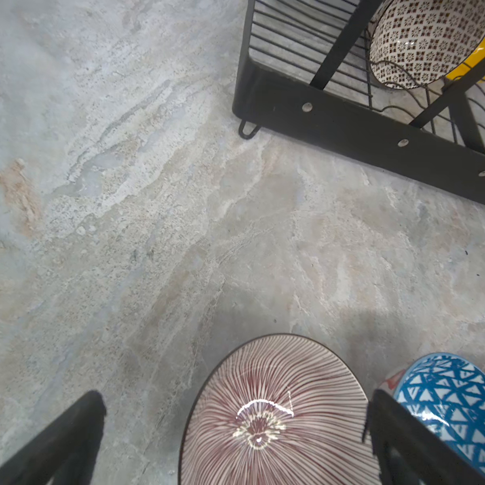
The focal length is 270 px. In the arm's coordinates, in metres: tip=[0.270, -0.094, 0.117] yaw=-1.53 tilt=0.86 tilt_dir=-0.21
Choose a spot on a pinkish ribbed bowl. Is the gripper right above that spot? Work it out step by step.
Pinkish ribbed bowl: at (274, 419)
Going straight down, the gripper lands at: (204, 389)
Gap right in the picture ≈ 0.056 m
Gap up in the picture ≈ -0.023 m
Picture right, in the arm's axes = (cos(yaw), sin(yaw)) = (cos(-1.53), sin(-1.53)) = (0.041, -0.999)
Picture up, in the arm's axes = (-sin(yaw), cos(yaw)) = (0.999, 0.041)
Move = gap right * picture right + gap up * picture up = 0.056 * (0.041, -0.999) + (-0.023) * (0.999, 0.041) = (-0.021, -0.057) m
Target = tip + move = (0.270, -0.094) + (-0.021, -0.057) = (0.249, -0.151) m
Length of the move = sqrt((-0.021)^2 + (-0.057)^2) = 0.061 m
Lined up (within 0.02 m)? 0.061 >= 0.02, so no
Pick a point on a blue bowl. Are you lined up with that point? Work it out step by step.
Blue bowl: at (459, 415)
Going straight down, the gripper lands at: (204, 389)
Gap right in the picture ≈ 0.209 m
Gap up in the picture ≈ -0.028 m
Picture right, in the arm's axes = (cos(yaw), sin(yaw)) = (cos(-1.53), sin(-1.53)) = (0.041, -0.999)
Picture up, in the arm's axes = (-sin(yaw), cos(yaw)) = (0.999, 0.041)
Move = gap right * picture right + gap up * picture up = 0.209 * (0.041, -0.999) + (-0.028) * (0.999, 0.041) = (-0.019, -0.210) m
Target = tip + move = (0.270, -0.094) + (-0.019, -0.210) = (0.251, -0.304) m
Length of the move = sqrt((-0.019)^2 + (-0.210)^2) = 0.211 m
Lined up (within 0.02 m)? 0.211 >= 0.02, so no
